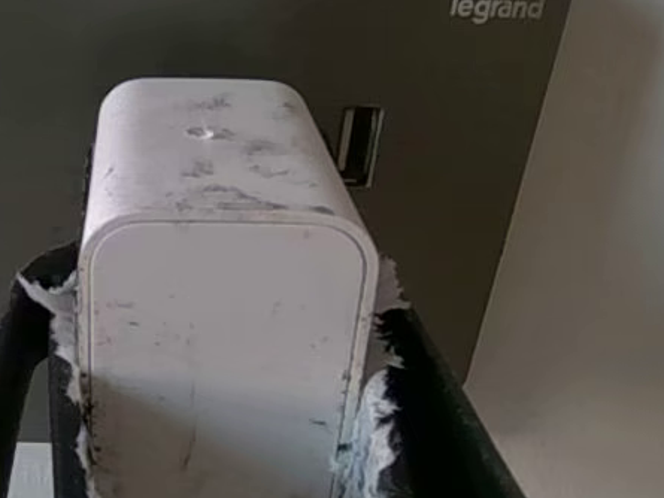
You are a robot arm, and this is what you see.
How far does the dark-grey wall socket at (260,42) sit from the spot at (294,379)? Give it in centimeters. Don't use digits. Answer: seven centimetres
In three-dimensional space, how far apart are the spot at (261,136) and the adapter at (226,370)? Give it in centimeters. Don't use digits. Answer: three centimetres
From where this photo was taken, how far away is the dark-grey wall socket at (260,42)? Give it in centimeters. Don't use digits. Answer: fifteen centimetres
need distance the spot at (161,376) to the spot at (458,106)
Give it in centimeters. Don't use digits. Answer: eight centimetres
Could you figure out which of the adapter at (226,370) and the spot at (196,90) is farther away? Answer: the spot at (196,90)
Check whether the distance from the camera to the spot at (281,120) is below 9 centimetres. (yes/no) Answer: no
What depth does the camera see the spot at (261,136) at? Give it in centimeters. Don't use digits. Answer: twelve centimetres
